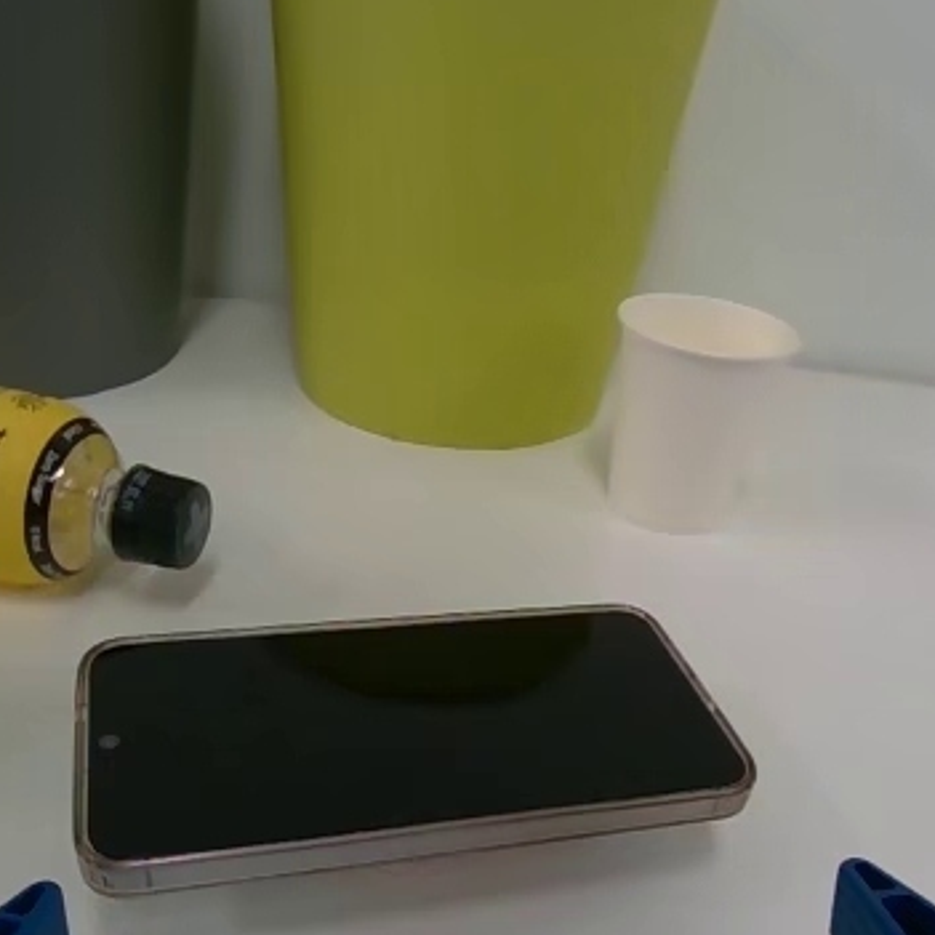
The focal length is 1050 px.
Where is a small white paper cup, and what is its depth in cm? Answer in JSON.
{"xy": [701, 408], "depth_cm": 40.0}
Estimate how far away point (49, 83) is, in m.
0.408
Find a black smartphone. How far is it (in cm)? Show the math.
Pixel: (406, 736)
Endpoints: (75, 773), (713, 702)
Size in pixels = √((713 - 75)² + (773 - 702)²) = 642 px
True size ≈ 16.3 cm
Distance from the camera = focal length · true size / size in pixels = 1050 · 16.3 / 642 = 26.7 cm
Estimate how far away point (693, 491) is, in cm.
42.7
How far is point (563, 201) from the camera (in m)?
0.424
